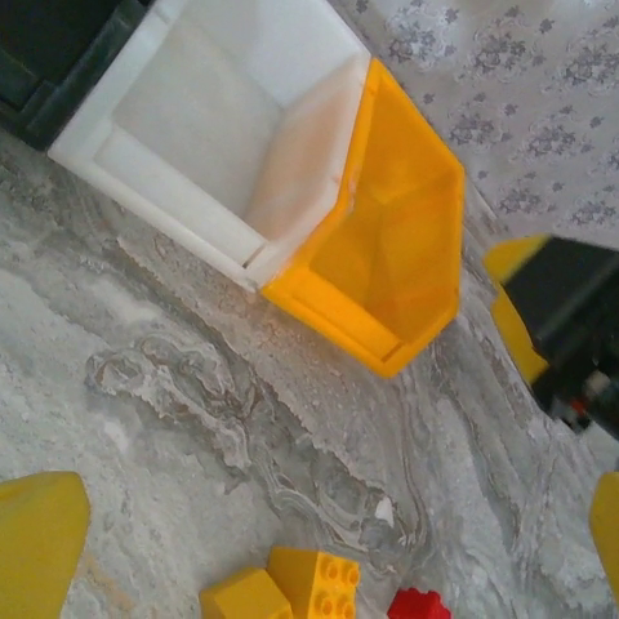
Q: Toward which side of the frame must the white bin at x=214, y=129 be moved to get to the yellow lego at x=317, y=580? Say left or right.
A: right
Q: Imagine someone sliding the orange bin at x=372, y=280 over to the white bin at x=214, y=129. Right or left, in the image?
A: left
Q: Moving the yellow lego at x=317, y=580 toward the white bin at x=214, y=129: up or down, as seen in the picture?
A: up
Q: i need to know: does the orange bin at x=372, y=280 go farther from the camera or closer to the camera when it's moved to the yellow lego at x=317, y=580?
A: closer
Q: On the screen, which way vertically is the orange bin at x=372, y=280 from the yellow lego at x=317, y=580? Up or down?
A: up
